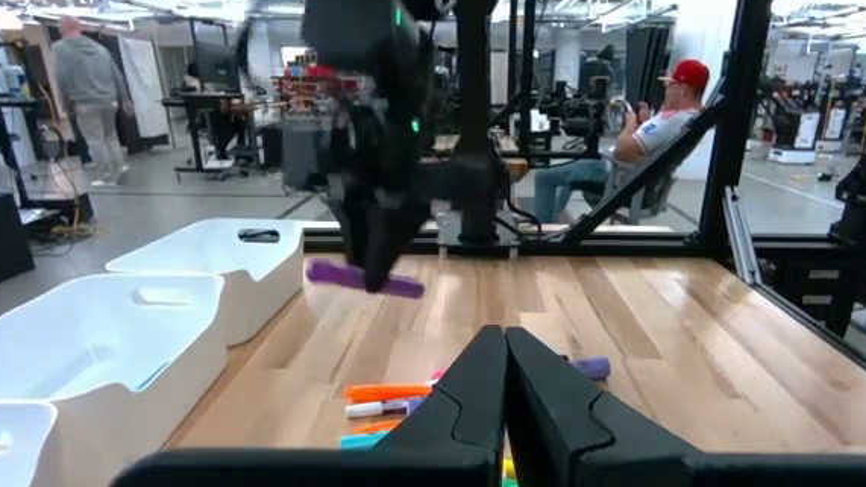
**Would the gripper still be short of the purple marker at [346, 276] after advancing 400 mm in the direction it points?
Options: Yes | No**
No

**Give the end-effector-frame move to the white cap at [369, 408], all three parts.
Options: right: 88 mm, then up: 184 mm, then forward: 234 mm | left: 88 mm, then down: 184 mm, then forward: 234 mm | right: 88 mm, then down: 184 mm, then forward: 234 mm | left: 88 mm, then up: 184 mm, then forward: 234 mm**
left: 88 mm, then down: 184 mm, then forward: 234 mm

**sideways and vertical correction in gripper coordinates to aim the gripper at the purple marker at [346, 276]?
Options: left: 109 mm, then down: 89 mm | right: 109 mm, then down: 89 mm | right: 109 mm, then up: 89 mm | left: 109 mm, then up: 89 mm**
left: 109 mm, then down: 89 mm

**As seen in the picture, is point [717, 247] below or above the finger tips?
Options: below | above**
above

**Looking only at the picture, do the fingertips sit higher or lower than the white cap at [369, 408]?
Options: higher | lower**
higher

